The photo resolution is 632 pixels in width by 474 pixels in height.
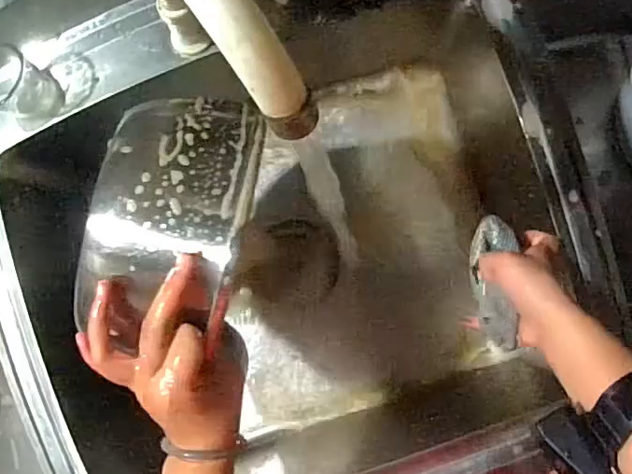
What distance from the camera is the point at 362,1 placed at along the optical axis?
0.496 m

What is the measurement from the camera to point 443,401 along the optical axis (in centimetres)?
71.8

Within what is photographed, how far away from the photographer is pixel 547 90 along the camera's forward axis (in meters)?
0.509

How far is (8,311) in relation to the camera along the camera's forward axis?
1.680 ft

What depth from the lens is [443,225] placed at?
2.461ft
